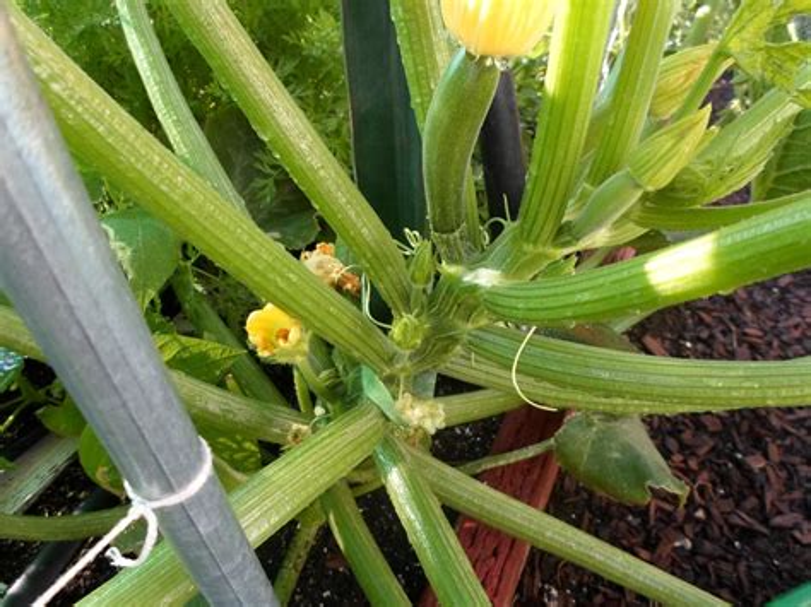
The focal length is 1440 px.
**the dried flower remnant seen at (331, 269) vs the thick green stem seen at (192, 202), which is further away**
The dried flower remnant is the farther one.

**Quick one: depth of the green leaf seen at (260, 182)? A rough figure will do.**
About 36 inches.

